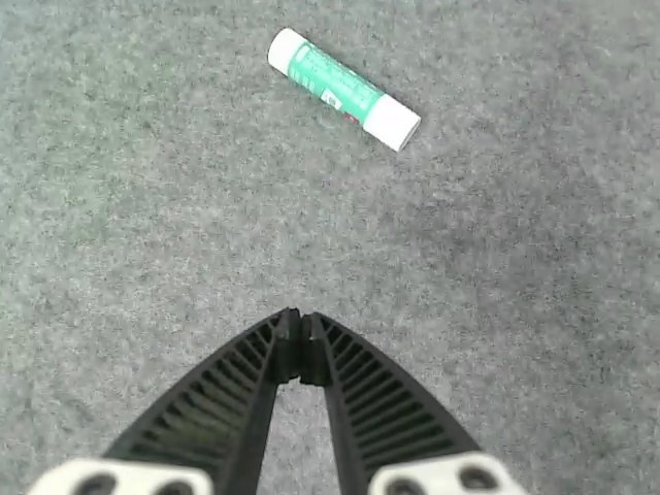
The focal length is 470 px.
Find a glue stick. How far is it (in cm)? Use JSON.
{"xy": [343, 88], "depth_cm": 23.3}
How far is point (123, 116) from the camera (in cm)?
25.6
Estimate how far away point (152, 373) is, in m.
0.232
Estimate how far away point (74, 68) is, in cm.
26.3
